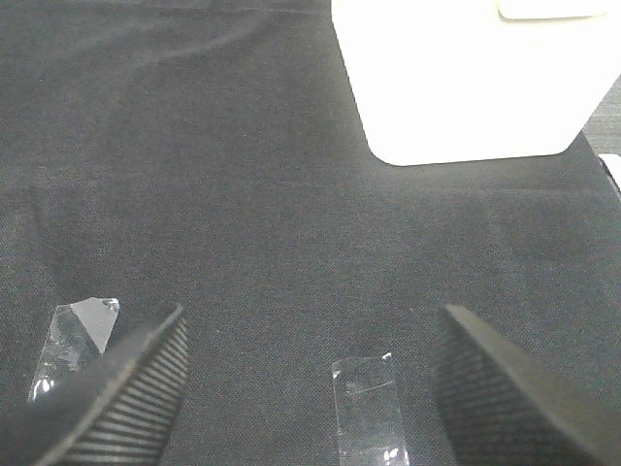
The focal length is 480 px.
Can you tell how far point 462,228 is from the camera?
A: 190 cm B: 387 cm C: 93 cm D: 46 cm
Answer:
D
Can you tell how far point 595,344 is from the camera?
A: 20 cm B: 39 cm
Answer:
B
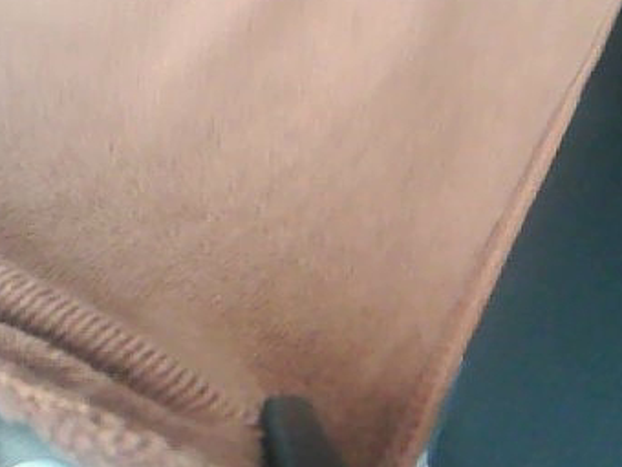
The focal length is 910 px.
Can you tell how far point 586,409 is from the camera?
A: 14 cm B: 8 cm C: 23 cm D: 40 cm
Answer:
D
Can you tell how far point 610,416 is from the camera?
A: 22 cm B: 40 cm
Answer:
B
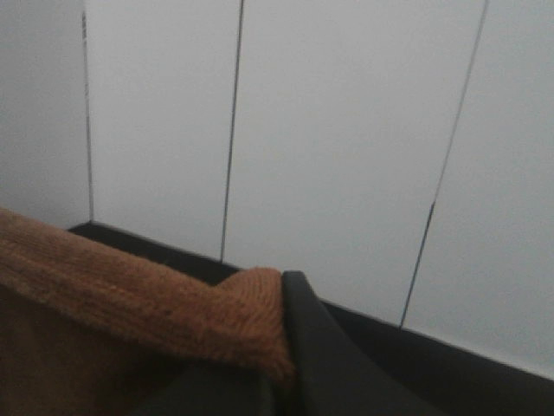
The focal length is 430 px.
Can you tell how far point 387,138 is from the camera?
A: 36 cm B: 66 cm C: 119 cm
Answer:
B
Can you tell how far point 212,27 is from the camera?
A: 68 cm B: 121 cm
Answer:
A
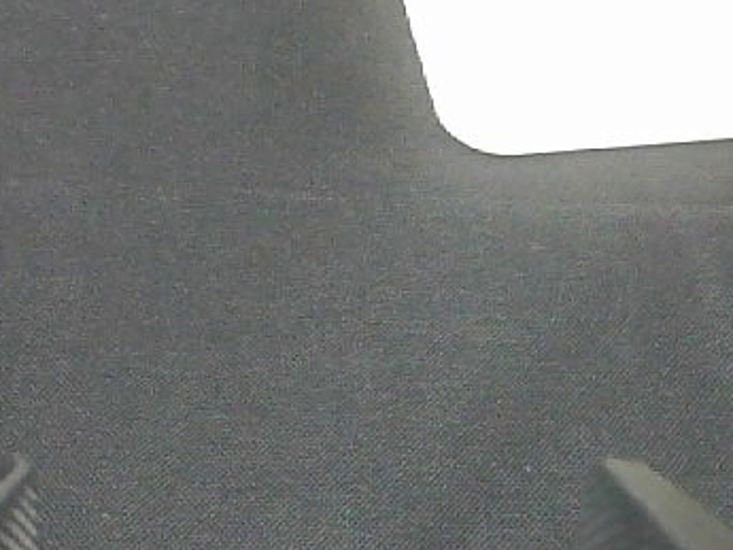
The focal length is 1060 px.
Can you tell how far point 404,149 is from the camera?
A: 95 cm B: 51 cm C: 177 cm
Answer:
B
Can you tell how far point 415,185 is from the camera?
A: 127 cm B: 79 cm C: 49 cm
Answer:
C
